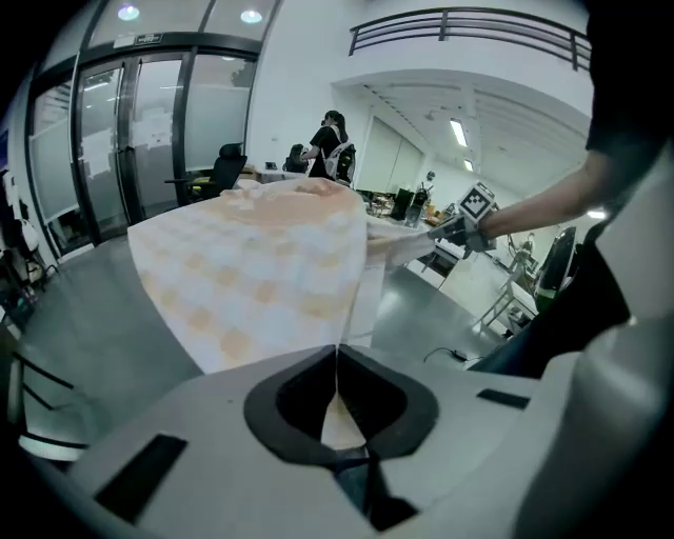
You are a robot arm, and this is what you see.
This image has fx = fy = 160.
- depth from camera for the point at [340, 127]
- 1.30 metres.
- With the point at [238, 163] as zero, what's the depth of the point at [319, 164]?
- 0.26 metres.
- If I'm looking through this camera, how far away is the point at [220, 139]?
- 1.63 metres.
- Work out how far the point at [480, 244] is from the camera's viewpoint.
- 0.31 metres.
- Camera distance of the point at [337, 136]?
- 1.29 metres.
